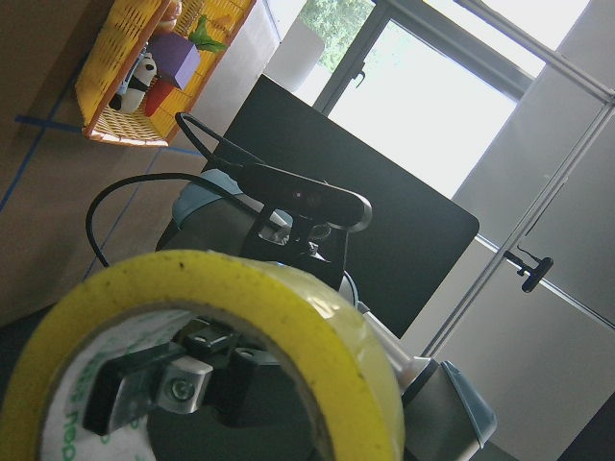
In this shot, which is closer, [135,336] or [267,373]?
[135,336]

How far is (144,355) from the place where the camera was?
0.438ft

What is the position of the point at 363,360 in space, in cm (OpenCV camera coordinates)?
(1.4, 3.1, 10.9)

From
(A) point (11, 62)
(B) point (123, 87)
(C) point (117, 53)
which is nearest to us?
(A) point (11, 62)

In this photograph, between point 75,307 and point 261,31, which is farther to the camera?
point 261,31

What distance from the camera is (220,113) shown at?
1.24 meters

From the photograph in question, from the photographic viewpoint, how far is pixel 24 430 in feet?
0.39

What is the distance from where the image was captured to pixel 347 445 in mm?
102

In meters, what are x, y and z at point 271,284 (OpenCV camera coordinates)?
(-0.009, 0.013, 0.110)

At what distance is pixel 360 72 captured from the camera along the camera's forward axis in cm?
273.4

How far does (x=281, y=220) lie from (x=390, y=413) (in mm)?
270

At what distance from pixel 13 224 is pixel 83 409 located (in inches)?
25.57

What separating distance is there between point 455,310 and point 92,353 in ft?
4.50

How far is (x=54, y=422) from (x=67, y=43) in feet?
1.79

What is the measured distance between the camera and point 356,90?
275.1cm

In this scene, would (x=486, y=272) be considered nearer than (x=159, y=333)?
No

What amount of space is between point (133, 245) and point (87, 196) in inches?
17.12

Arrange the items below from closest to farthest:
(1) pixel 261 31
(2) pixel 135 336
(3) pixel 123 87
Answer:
(2) pixel 135 336, (3) pixel 123 87, (1) pixel 261 31

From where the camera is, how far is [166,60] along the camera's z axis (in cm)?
66.5

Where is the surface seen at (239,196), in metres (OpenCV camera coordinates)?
(-0.064, -0.035, 0.420)

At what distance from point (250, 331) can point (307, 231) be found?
193 millimetres

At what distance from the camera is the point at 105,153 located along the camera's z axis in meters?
0.78

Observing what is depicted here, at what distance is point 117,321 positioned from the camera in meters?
0.12
